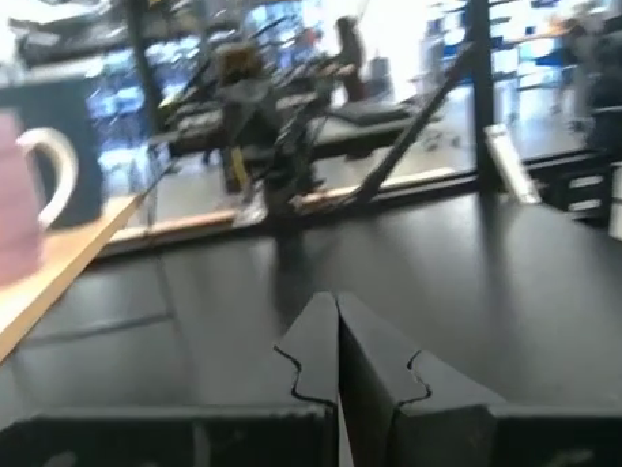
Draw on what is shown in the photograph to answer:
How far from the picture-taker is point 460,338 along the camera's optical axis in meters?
0.393

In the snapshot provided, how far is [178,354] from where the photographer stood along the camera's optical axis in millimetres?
437

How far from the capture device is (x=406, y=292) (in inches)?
19.03

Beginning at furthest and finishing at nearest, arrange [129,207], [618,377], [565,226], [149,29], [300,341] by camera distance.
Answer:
[149,29] > [565,226] > [129,207] > [618,377] > [300,341]

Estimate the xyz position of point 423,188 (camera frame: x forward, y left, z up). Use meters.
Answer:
(0.791, -0.200, 0.080)

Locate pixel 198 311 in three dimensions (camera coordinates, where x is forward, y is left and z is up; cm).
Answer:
(51.9, 13.5, -9.2)

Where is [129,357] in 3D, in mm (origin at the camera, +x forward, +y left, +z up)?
(446, 188, -128)

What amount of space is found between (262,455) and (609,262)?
541 millimetres

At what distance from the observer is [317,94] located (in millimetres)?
587

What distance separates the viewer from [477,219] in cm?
64.4

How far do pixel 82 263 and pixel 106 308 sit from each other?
0.275 metres

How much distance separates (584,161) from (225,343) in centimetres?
69.9

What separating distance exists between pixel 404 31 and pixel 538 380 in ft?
12.495

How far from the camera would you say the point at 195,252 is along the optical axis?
2.317 feet

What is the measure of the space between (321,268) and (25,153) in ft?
1.219

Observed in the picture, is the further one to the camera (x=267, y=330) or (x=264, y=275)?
(x=264, y=275)

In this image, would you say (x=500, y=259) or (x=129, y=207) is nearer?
(x=129, y=207)

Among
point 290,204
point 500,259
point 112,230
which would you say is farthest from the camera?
point 290,204

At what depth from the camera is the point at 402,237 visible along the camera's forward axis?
0.625 m

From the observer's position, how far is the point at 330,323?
8.6 centimetres

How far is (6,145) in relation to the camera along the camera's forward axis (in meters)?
0.258

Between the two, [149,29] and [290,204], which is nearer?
[290,204]

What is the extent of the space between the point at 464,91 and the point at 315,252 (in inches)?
14.52
